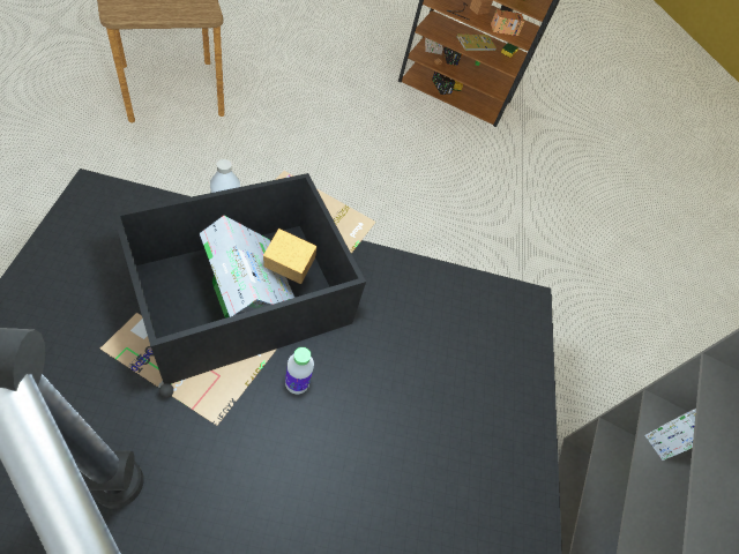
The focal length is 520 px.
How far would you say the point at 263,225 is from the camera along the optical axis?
47.77 inches

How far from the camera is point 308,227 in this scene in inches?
47.85

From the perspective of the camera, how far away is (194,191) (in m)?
2.12

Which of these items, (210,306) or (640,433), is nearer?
(210,306)

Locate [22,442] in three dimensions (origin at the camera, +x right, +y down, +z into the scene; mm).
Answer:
(-284, 136, 430)

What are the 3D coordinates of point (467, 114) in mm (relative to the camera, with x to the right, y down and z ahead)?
(508, -844, 2729)

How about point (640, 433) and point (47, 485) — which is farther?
point (640, 433)

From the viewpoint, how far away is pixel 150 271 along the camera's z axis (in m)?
1.13

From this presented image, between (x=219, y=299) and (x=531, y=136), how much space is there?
2152 mm

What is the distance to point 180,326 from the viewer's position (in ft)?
3.53

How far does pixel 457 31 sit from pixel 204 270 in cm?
206.0

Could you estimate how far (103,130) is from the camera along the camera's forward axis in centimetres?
220.7

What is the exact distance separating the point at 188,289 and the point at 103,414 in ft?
0.98

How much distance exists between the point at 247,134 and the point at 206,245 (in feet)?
4.81

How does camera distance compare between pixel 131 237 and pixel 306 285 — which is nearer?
pixel 131 237

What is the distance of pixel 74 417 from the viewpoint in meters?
0.60

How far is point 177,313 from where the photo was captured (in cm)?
108.9
